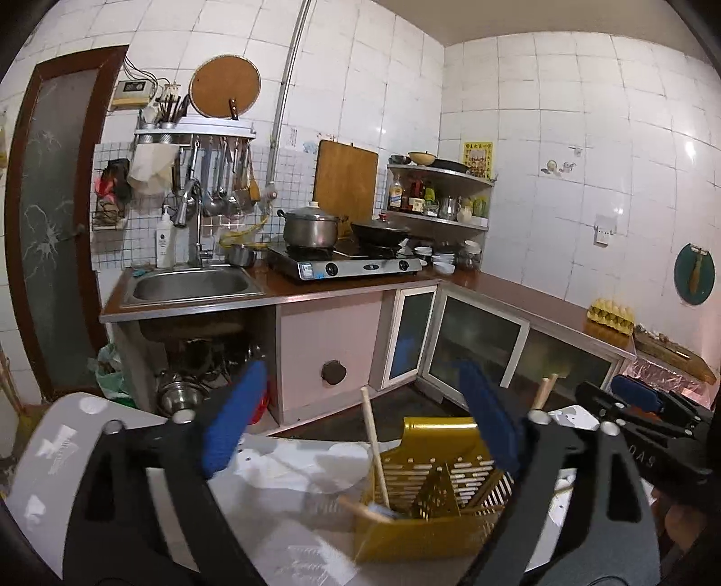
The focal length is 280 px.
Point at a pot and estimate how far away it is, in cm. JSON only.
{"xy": [309, 226], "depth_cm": 114.3}
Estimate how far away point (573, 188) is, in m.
1.261
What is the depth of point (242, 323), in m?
0.970
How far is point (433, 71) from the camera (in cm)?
175.4
